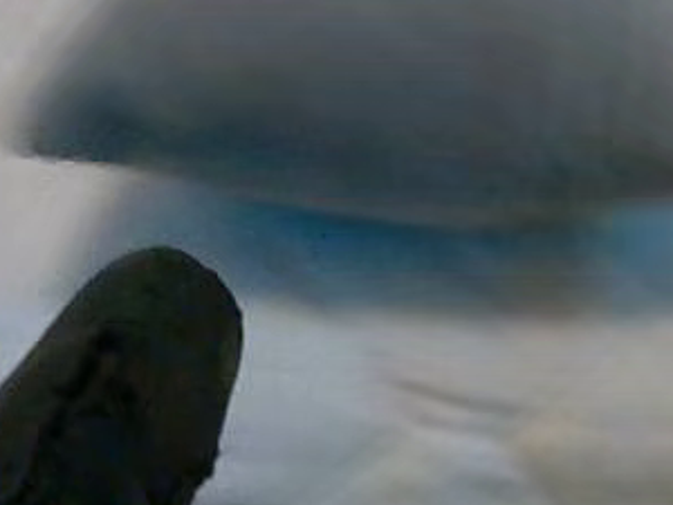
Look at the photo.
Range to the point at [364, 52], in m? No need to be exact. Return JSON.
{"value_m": 0.28}
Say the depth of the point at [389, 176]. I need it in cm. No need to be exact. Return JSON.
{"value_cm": 30}
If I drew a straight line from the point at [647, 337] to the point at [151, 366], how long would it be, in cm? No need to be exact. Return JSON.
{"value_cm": 31}
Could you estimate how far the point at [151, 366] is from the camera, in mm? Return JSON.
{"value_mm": 84}
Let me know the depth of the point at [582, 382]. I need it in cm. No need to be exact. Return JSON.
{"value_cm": 35}
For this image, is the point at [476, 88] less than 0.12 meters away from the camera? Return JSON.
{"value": false}
